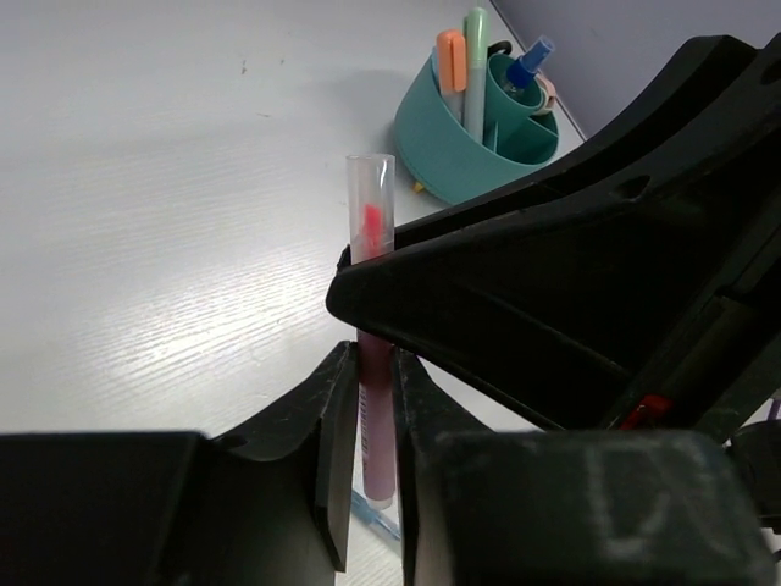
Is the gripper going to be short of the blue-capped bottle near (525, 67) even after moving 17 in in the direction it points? No.
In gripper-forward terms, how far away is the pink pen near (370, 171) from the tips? Around 2.2 cm.
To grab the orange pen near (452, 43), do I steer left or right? Right.
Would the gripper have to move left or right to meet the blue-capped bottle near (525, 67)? Right.
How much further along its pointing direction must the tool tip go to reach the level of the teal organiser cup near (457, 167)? Around 27.7 cm.
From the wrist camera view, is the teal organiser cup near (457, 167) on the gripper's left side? No.
